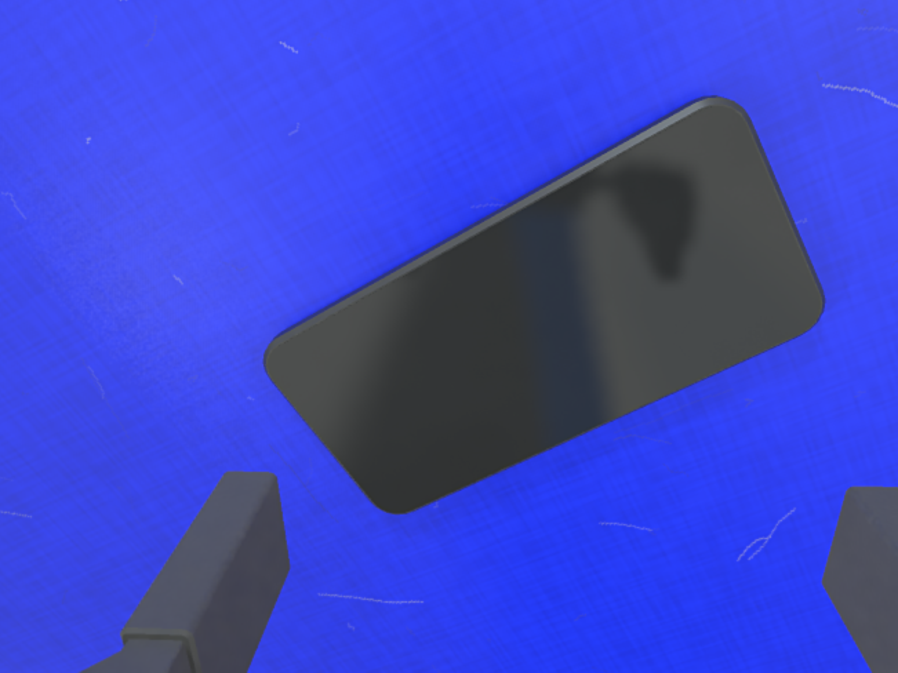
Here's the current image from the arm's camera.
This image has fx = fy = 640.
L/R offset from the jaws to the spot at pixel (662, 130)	3.1 centimeters to the right.
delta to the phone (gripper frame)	0.5 centimeters to the right, then 1.0 centimeters up, then 7.9 centimeters forward.
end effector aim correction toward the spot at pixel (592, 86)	1.3 centimeters to the right, then 7.3 centimeters up.
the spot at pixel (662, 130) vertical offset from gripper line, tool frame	6.2 centimeters up.
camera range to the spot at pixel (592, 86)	17.2 centimeters.
